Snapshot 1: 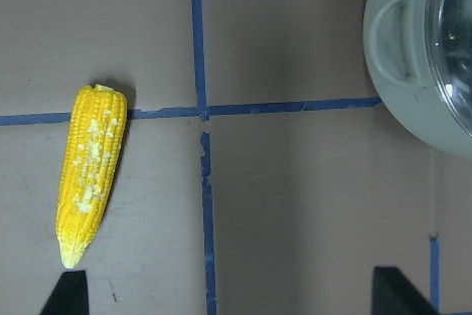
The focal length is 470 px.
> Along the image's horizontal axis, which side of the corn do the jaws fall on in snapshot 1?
Right.
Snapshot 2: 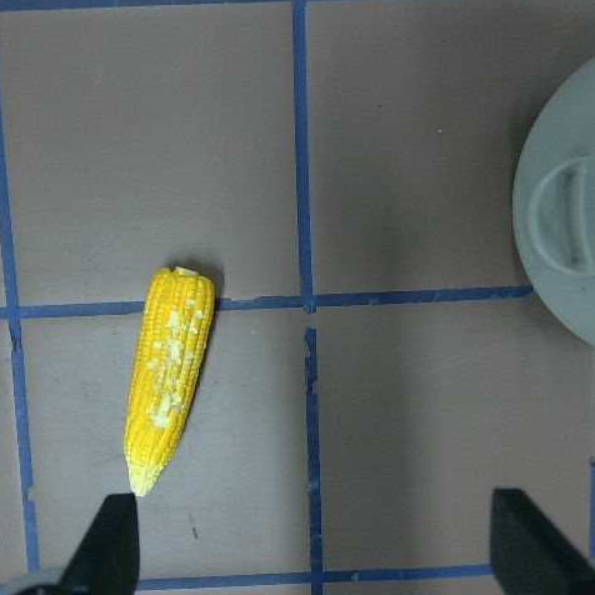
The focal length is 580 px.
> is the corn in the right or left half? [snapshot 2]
Left.
